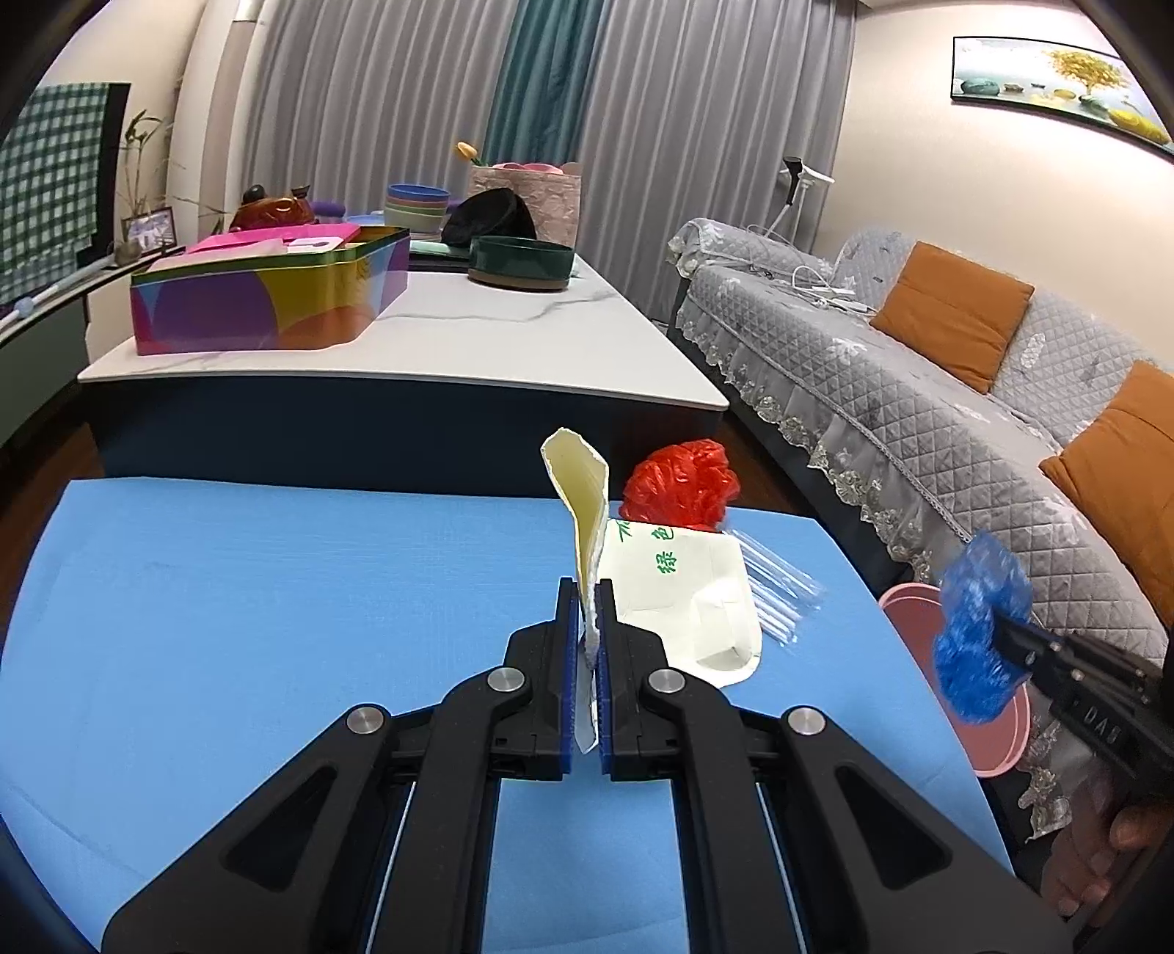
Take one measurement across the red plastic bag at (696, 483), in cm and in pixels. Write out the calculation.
Actual size ≈ 7.9 cm
Edge pixels: (631, 474), (739, 490)
Size in pixels = √((739 − 631)² + (490 − 474)²) = 109 px
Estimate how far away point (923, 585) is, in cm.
39.7
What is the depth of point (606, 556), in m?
0.18
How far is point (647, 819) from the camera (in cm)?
16.9
